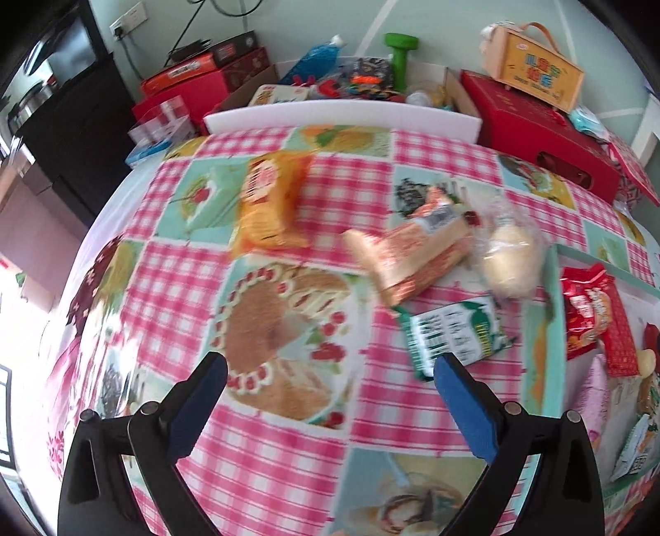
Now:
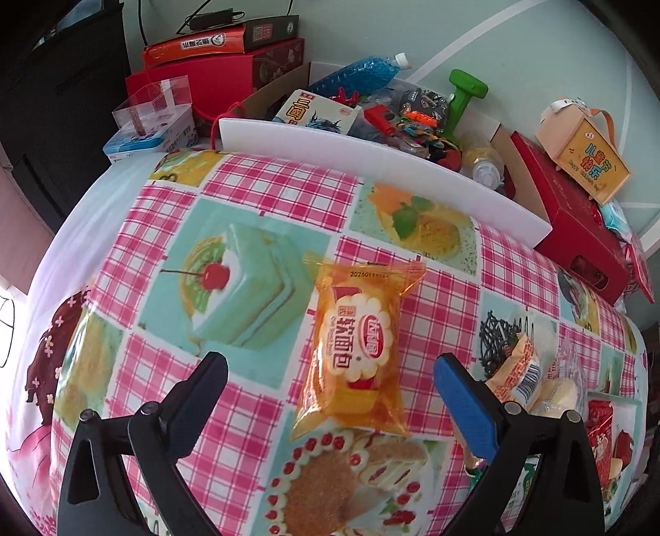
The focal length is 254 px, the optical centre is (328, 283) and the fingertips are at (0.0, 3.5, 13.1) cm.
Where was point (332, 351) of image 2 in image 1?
[246, 191]
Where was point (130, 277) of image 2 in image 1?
[150, 213]
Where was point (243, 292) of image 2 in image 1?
[217, 198]
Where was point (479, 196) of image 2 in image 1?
[394, 111]
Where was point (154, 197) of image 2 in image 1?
[165, 168]
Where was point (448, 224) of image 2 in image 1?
[363, 133]
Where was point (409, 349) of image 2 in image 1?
[320, 207]
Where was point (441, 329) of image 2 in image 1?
[353, 193]
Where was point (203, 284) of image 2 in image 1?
[194, 201]
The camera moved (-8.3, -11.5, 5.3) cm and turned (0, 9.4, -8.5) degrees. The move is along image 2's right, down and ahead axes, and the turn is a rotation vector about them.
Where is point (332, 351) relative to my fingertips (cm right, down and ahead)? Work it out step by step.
In image 1: (246, 191)
Lens distortion: too large to triangulate
Estimated depth ≈ 11.6 cm
Right of the camera = (x - centre x) × depth / focal length = (332 - 328) × 11.6 / 254 = 0.2 cm
Down from the camera = (y - centre y) × depth / focal length = (351 - 283) × 11.6 / 254 = 3.1 cm
From the fingertips = (right, down, depth) - fingertips = (0.2, 3.1, 11.6) - (0.0, 3.5, 13.1) = (0.2, -0.4, -1.5) cm
Between the fingers? yes
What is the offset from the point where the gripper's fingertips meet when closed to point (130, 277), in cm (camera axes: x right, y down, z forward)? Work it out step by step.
In image 1: (150, 213)
Lens distortion: too large to triangulate
Estimated depth ≈ 15.3 cm
Right of the camera ≈ -15.5 cm
Down from the camera ≈ -0.5 cm
From the fingertips = (right, down, depth) - fingertips = (-15.5, -0.5, 15.3) - (0.0, 3.5, 13.1) = (-15.5, -4.0, 2.2) cm
Between the fingers? no
